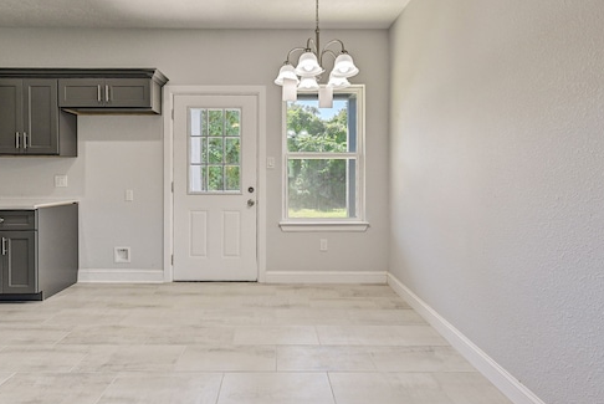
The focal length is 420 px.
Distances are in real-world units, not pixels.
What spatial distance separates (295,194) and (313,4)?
1.90 m

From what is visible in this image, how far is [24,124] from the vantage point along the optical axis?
3.90 metres

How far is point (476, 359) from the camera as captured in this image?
2.55 metres

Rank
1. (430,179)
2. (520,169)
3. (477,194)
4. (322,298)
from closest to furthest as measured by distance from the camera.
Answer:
(520,169)
(477,194)
(430,179)
(322,298)

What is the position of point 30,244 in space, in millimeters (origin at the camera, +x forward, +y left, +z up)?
(3593, 2420, -376)

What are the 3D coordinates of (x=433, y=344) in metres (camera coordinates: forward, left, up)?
(2.90, -0.88, -0.97)

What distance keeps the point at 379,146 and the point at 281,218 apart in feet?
4.29

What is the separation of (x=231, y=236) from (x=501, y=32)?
313 centimetres

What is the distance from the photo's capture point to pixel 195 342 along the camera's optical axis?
2847mm

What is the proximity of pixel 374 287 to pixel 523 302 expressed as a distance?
7.72 ft

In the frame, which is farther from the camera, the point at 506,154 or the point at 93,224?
the point at 93,224

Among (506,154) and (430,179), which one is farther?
(430,179)

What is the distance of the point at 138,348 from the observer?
2715 mm

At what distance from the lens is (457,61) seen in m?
2.80

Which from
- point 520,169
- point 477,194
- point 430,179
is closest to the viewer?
point 520,169

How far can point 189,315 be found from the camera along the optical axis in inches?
135

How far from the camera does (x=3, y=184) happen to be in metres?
4.24

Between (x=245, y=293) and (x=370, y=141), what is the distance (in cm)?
207

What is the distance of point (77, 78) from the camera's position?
3882 mm

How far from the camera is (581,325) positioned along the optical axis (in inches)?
67.6

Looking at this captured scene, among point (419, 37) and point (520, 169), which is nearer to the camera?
point (520, 169)

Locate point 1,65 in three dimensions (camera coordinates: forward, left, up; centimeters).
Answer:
(420, 316, 144)

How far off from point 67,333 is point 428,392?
8.10 feet
